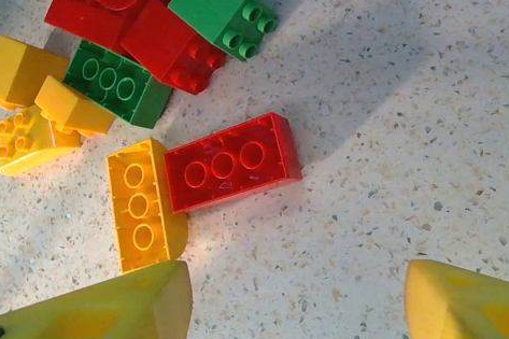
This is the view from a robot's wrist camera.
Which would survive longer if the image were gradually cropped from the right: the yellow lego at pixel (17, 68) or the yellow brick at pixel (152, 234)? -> The yellow lego.
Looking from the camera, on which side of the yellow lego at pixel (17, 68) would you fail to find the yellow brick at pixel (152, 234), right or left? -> Left.
